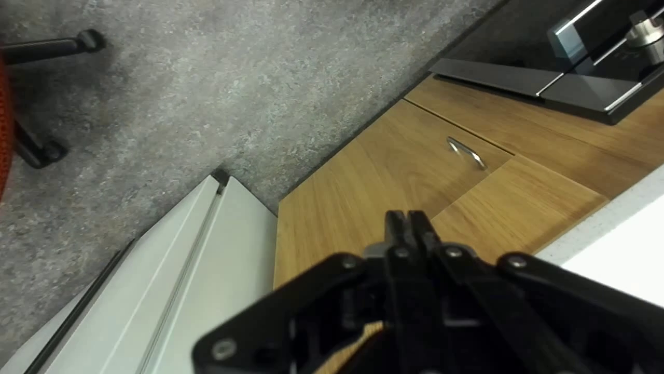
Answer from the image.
depth of the spot at [31, 304] (cm) ... 125.7
the spot at [49, 140] distance from viewpoint (cm) ... 108.8
nearer to lens (the spot at [464, 90] / the spot at [127, 121]) ... spot at [464, 90]
the spot at [394, 74] depth (from camera) (cm) ... 110.6
measured depth of the spot at [152, 182] (cm) ... 116.4
the spot at [21, 66] depth estimate (cm) ... 101.2
